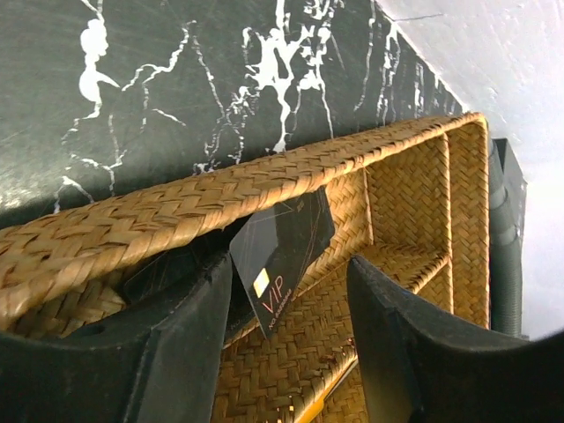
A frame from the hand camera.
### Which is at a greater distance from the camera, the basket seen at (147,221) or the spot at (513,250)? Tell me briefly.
The more distant is the spot at (513,250).

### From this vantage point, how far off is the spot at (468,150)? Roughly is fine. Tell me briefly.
The spot at (468,150) sits about 32 centimetres away.

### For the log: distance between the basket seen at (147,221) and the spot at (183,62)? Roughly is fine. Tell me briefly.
Looks like 9 centimetres.

